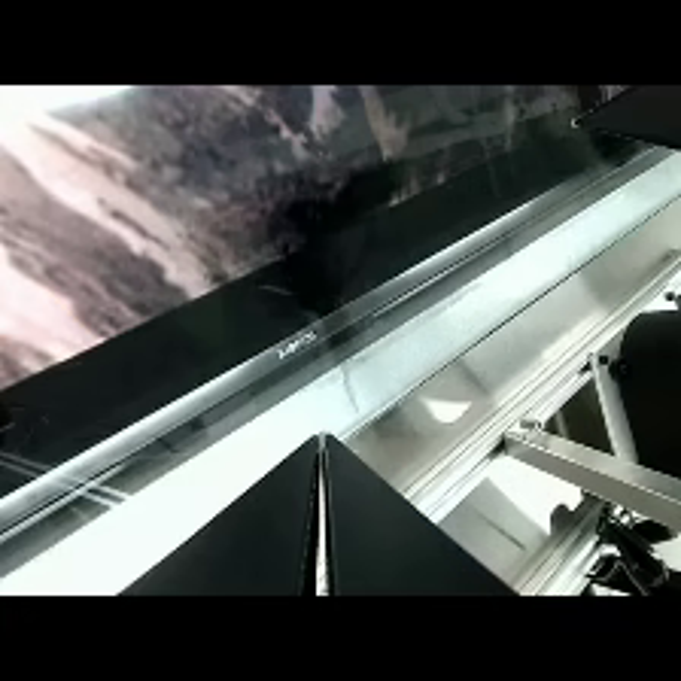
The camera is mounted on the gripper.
Q: Estimate how far the surface at 424,259 lies from the surface at 196,500 in the physical scene.
A: 23.6 cm.
Q: Is the surface at 351,211 nearer the camera than the surface at 56,338 is? True or false?
A: False.
Q: I need to know which of the surface at 588,472 and the surface at 196,500 is farther from the camera.
A: The surface at 588,472.
